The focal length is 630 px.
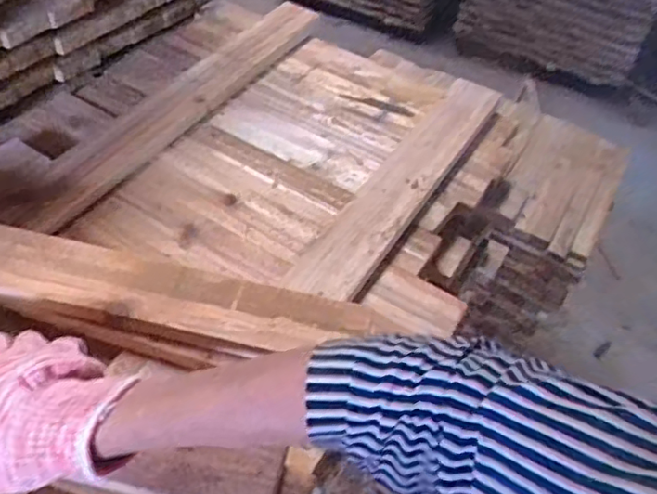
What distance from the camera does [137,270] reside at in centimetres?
52.8

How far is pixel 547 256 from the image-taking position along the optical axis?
4.760 feet

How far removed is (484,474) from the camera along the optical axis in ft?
1.019

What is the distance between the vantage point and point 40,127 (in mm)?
711

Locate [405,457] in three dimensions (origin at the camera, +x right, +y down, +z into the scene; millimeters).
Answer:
(43, 119, 356)

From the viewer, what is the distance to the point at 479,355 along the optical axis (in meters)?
0.355

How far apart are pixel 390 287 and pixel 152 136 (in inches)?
12.90

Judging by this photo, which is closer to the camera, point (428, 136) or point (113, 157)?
point (113, 157)

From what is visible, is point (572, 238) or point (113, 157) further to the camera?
point (572, 238)

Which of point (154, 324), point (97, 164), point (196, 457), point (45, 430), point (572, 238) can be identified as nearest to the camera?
point (45, 430)

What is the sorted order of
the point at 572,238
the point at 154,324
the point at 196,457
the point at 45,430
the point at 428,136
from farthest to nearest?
1. the point at 572,238
2. the point at 428,136
3. the point at 154,324
4. the point at 196,457
5. the point at 45,430

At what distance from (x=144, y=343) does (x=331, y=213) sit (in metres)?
0.249

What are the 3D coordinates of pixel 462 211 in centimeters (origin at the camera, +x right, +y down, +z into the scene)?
(15.4, -4.1, 71.8)

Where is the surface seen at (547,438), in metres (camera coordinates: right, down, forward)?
(0.099, 0.087, 0.284)

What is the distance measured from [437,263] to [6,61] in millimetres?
532

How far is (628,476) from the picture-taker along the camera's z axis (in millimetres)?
250

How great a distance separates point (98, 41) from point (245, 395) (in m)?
0.624

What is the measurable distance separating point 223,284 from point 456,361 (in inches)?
9.24

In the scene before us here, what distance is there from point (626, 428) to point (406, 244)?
1.312 ft

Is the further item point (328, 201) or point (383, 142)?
point (383, 142)

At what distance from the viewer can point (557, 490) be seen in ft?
0.887

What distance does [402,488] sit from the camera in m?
0.367

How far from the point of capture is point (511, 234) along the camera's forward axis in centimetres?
148.4
